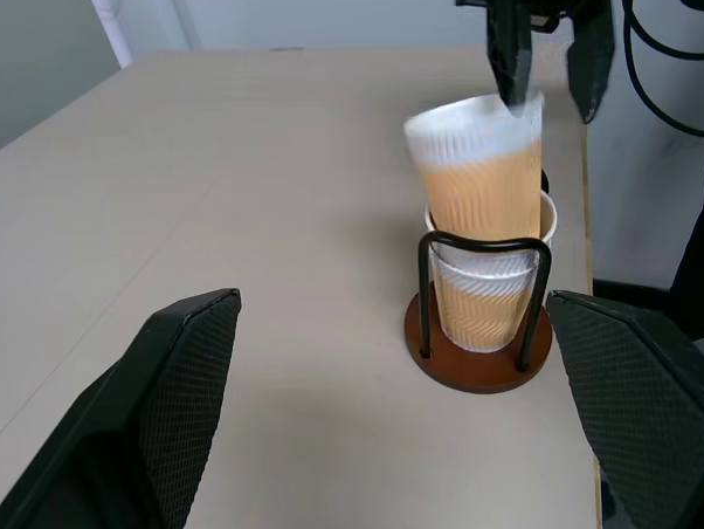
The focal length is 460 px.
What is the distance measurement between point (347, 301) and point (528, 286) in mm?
152

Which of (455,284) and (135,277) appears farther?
(135,277)

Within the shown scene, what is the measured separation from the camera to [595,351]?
85 millimetres

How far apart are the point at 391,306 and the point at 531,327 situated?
0.12 m

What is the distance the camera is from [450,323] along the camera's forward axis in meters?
0.30

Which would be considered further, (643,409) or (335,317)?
(335,317)

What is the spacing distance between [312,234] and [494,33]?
0.24m

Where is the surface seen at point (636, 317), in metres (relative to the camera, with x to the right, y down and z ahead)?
(0.047, 0.009, 0.077)

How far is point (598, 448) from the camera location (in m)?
0.09

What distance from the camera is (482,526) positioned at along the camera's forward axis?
0.806 feet

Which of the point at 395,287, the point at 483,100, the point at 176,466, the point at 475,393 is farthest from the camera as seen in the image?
the point at 395,287

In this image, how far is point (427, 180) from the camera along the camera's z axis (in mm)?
246

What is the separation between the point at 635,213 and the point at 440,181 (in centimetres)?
87.6

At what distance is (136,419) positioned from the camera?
0.196ft

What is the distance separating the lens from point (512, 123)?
21.4cm

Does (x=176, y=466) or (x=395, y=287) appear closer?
(x=176, y=466)

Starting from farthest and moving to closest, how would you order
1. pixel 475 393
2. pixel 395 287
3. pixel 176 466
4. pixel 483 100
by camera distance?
1. pixel 395 287
2. pixel 475 393
3. pixel 483 100
4. pixel 176 466

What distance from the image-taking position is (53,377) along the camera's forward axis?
35.7 centimetres

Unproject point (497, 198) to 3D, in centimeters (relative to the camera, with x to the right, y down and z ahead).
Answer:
(7.2, -3.3, 23.0)

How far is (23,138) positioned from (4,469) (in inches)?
22.98

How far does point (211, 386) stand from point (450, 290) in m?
0.20

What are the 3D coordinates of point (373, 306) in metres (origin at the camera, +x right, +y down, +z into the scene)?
(0.017, 0.033, 0.364)

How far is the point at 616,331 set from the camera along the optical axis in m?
0.08
